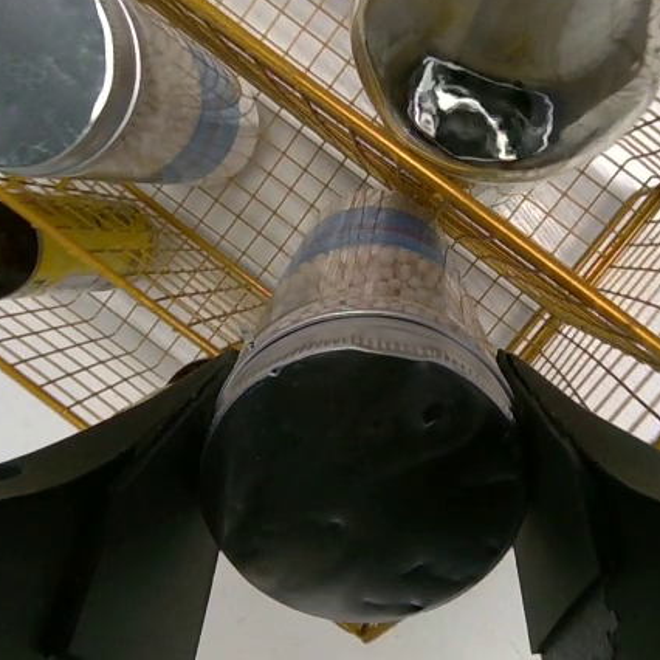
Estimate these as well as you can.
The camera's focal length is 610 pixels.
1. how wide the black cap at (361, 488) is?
A grasp on the black cap at (361, 488) requires a jaw opening of about 55 mm.
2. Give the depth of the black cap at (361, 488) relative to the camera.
The camera's distance to the black cap at (361, 488) comes out to 101 mm.
